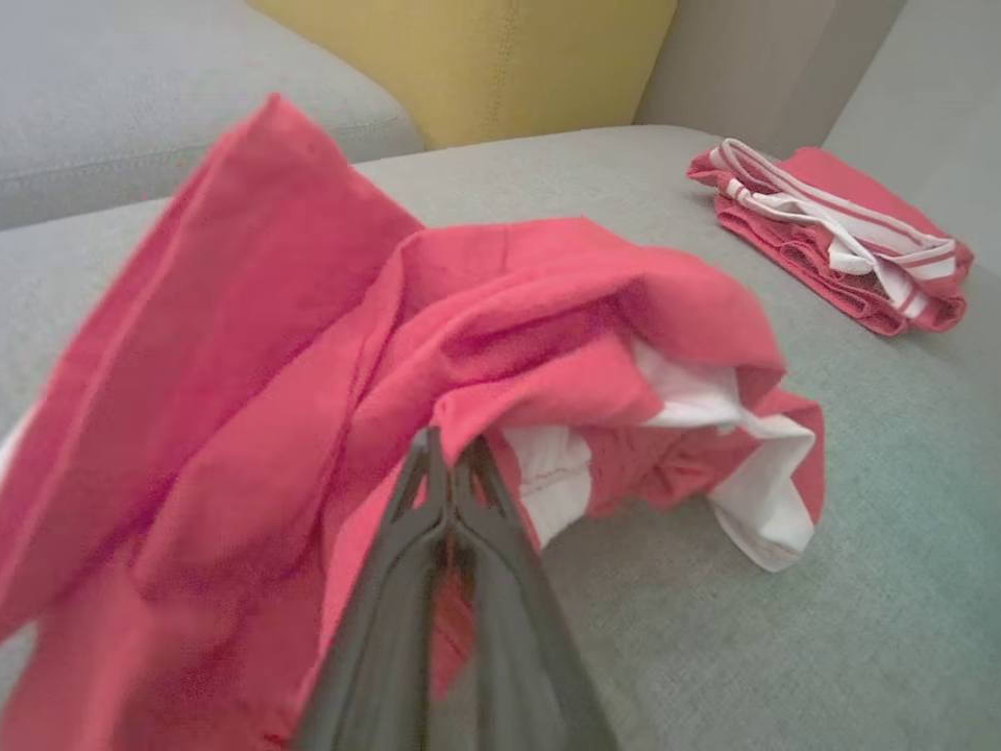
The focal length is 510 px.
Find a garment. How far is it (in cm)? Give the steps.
Pixel: (806, 207)
Edge pixels: (720, 146), (960, 318)
Span in pixels = sqrt((960 - 720)^2 + (318 - 146)^2) = 295 px
True span: about 18.2 cm
Depth = focal length * true span / span in pixels = 510 * 18.2 / 295 = 31.5 cm
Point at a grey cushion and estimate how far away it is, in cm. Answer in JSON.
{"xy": [889, 648], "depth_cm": 17.5}
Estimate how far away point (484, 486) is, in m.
0.090
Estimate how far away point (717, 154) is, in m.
0.358
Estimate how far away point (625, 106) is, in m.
0.687
